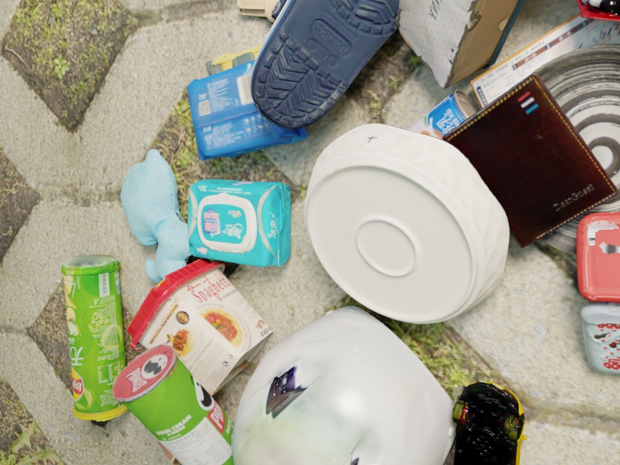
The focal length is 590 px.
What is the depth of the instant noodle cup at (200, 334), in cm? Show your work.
Edges: (131, 348), (224, 264)
Actual size parallel to the image plane ≈ 14.6 cm
Size in the image = √((224 - 131)² + (348 - 264)²) = 125 px
Depth = focal length · actual size / size in the image = 590 · 14.6 / 125 = 68.9 cm
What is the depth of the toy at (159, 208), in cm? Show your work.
Edges: (149, 150), (179, 269)
Actual size parallel to the image plane ≈ 15.4 cm
Size in the image = √((179 - 149)² + (269 - 150)²) = 123 px
Depth = focal length · actual size / size in the image = 590 · 15.4 / 123 = 73.9 cm
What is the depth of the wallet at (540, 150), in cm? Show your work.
Edges: (489, 104), (570, 220)
Actual size parallel to the image plane ≈ 11.8 cm
Size in the image = √((570 - 489)² + (220 - 104)²) = 141 px
Depth = focal length · actual size / size in the image = 590 · 11.8 / 141 = 49.4 cm
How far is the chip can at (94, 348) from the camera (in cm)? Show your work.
Edges: (90, 255), (100, 421)
Actual size parallel to the image plane ≈ 22.8 cm
Size in the image = √((100 - 90)² + (421 - 255)²) = 166 px
Depth = focal length · actual size / size in the image = 590 · 22.8 / 166 = 81.0 cm
